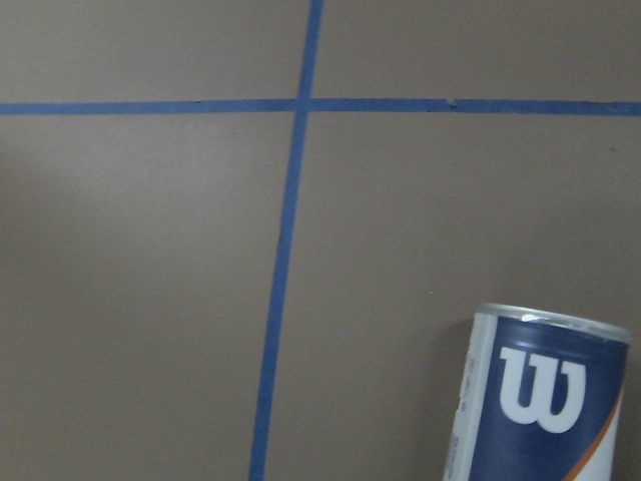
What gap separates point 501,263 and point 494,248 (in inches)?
0.40

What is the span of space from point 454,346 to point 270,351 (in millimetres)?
117

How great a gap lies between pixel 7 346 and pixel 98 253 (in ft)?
0.32

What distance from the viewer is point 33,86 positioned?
38.0cm

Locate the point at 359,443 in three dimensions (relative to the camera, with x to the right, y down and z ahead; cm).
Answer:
(2.4, 12.4, 28.6)

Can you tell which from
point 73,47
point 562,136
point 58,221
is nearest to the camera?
point 562,136

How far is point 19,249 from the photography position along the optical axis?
0.35m

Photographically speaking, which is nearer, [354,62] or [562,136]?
[562,136]

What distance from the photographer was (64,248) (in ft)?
1.14

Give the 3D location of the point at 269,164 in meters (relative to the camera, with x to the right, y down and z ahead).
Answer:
(-0.036, -0.055, 0.330)

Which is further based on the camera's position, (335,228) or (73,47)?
(73,47)

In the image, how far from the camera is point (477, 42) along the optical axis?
318 millimetres

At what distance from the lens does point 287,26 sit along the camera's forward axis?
348mm

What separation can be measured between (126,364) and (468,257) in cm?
24.1

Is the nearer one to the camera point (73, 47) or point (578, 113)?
point (578, 113)

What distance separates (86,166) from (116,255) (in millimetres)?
76

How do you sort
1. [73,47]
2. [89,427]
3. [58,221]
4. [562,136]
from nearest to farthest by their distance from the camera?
[562,136], [89,427], [58,221], [73,47]

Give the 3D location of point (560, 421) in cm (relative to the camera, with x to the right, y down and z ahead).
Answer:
(10.9, 8.1, 21.0)

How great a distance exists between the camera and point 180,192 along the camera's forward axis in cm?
33.9

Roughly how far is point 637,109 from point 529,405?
0.670 ft

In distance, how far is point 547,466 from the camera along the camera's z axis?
0.21m

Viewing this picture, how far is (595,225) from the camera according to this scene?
28.4cm

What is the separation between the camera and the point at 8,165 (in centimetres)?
37.0
